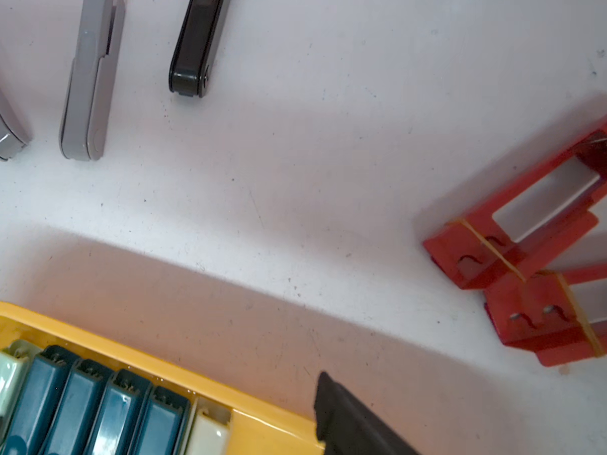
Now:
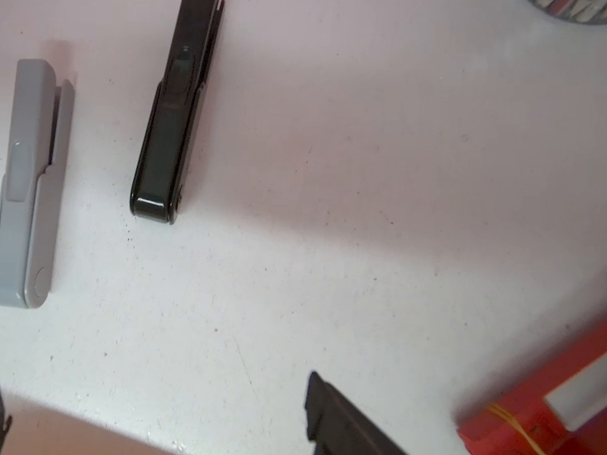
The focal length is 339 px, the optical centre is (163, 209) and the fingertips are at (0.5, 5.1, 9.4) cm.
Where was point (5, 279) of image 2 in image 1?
[73, 132]
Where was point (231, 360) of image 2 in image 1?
[244, 201]
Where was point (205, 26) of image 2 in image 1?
out of view
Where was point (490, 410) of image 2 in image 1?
[450, 222]
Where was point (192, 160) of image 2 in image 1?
[217, 49]
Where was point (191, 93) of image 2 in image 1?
out of view
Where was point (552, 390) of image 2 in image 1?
[498, 209]
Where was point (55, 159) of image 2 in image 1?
[110, 51]
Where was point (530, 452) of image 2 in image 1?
[480, 252]
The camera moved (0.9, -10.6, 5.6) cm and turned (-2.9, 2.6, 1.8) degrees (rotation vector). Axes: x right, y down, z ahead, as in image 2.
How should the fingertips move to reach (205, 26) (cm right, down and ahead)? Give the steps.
Same point in image 1: out of view, so can't triangulate
Depth ≈ 20.2 cm
Right of the camera ≈ 2.5 cm
Down from the camera ≈ -10.2 cm
Offset = (right, down, depth) - fingertips = (2.5, -10.2, 20.2) - (0.5, 5.1, 9.4) = (2.0, -15.3, 10.8) cm
Between the fingers? no
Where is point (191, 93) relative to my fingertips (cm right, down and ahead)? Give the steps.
Same point in image 1: out of view, so can't triangulate
Depth ≈ 19.8 cm
Right of the camera ≈ 1.6 cm
Down from the camera ≈ -6.3 cm
Offset = (right, down, depth) - fingertips = (1.6, -6.3, 19.8) - (0.5, 5.1, 9.4) = (1.1, -11.4, 10.4) cm
Between the fingers? no
